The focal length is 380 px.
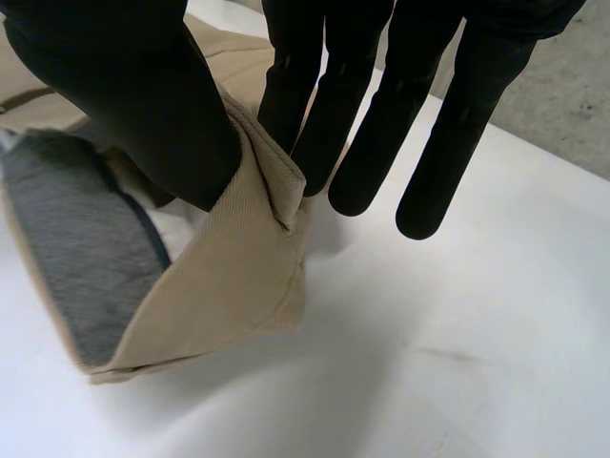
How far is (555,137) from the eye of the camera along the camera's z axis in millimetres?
555

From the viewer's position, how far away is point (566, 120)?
21.19 inches

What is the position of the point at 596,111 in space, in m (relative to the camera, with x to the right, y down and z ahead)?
(0.406, -0.158, 0.513)

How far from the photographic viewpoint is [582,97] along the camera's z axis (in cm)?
51.6

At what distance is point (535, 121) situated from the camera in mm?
563

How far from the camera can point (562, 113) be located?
0.537 m

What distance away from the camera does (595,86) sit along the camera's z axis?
0.503 meters

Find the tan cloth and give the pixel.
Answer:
(257, 200)

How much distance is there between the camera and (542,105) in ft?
1.802

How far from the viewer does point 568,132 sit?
0.541 meters

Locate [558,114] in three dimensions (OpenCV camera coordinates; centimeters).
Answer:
(37.3, -16.3, 54.1)
